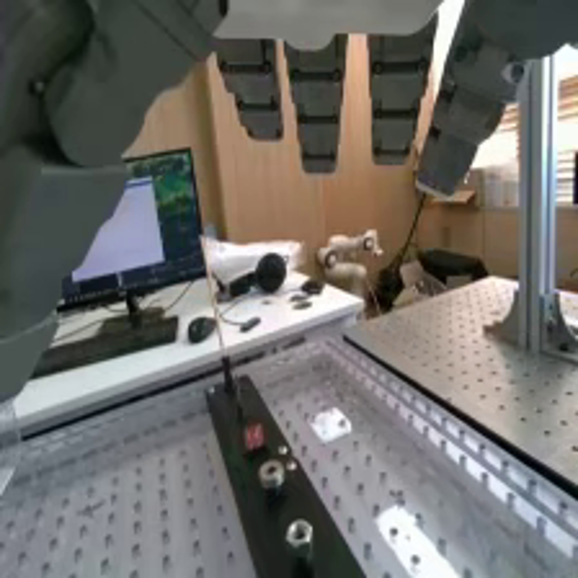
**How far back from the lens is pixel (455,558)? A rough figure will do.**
25 centimeters

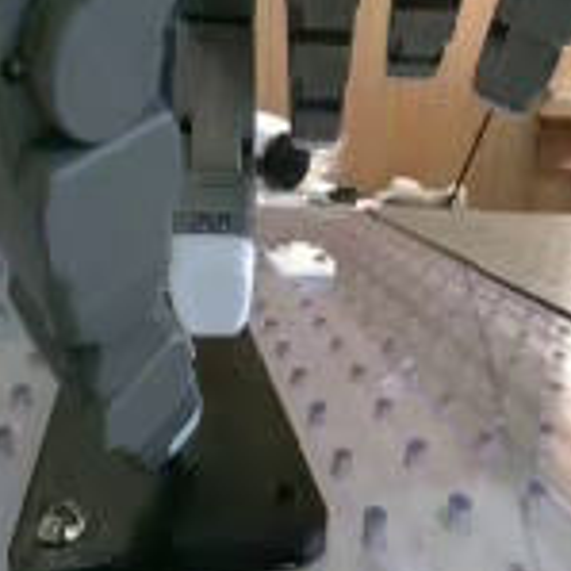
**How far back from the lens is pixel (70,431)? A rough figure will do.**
15 centimeters

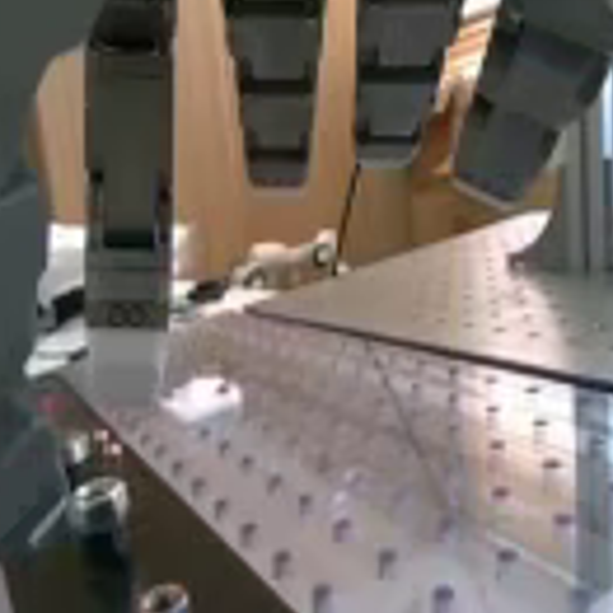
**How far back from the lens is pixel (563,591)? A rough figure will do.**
17 centimeters

